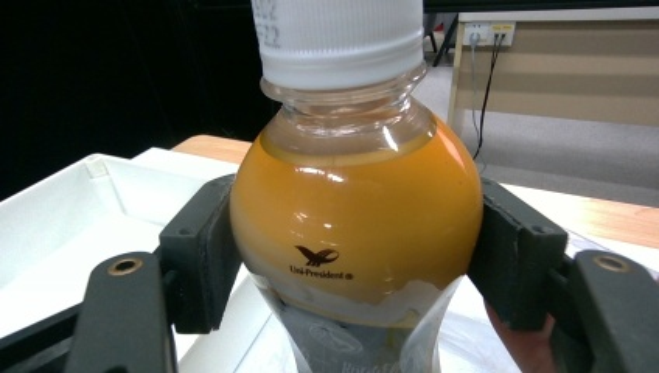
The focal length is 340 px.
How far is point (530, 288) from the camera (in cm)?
7.5
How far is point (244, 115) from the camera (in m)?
1.457
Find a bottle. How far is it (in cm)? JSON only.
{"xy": [355, 202], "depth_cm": 6.6}
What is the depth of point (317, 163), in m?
0.070
